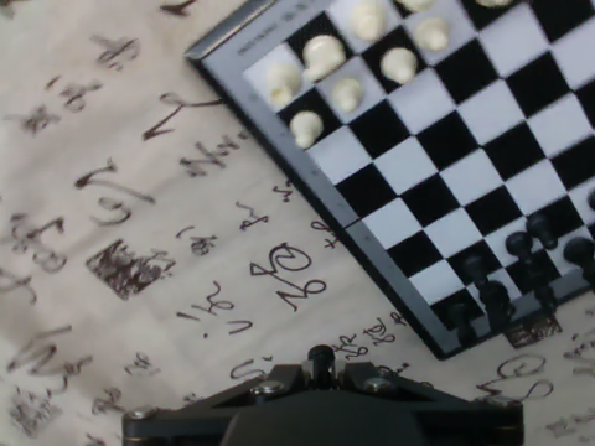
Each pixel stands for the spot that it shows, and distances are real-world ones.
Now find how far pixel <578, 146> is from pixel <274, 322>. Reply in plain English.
The straight-line distance between pixel <274, 322> and pixel <578, 146> is 189 mm.
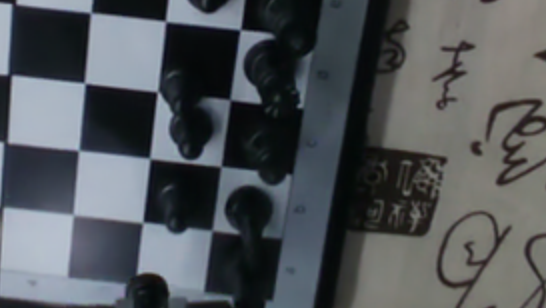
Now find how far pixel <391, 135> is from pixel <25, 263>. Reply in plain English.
The straight-line distance between pixel <25, 263> and pixel <391, 135> is 125 mm.
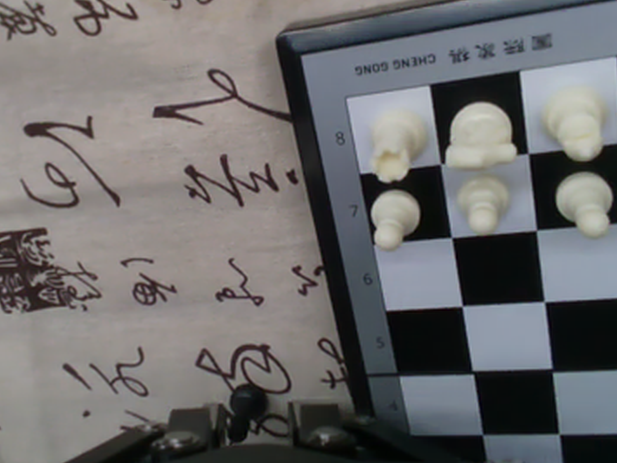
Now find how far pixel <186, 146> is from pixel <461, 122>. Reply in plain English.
The straight-line distance between pixel <461, 122> and pixel <186, 146> is 87 mm.
